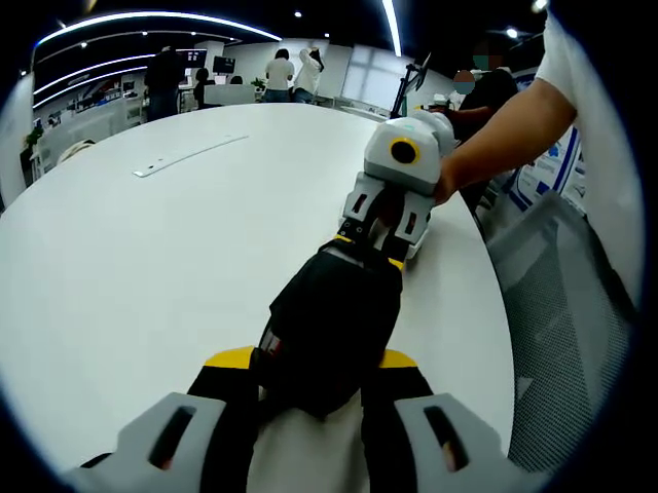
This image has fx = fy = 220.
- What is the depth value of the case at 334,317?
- around 7.1 centimetres
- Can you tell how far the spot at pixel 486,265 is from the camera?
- around 27.2 centimetres
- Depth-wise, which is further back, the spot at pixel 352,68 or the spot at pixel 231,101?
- the spot at pixel 352,68
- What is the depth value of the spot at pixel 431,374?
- around 13.4 centimetres
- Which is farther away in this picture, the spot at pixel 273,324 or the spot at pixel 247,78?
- the spot at pixel 247,78
